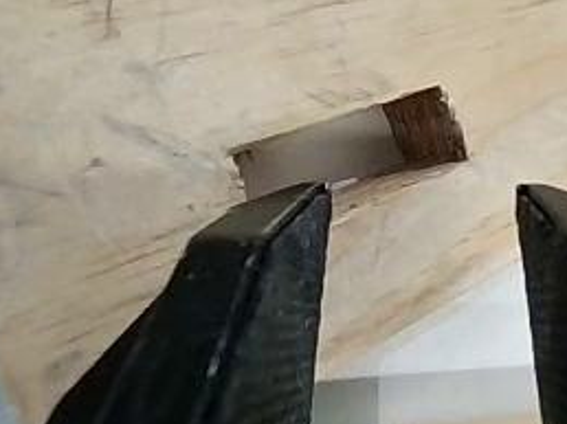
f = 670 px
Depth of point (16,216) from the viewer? ~93 mm
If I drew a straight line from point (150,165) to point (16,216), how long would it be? ~17 mm
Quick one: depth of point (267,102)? ~105 mm
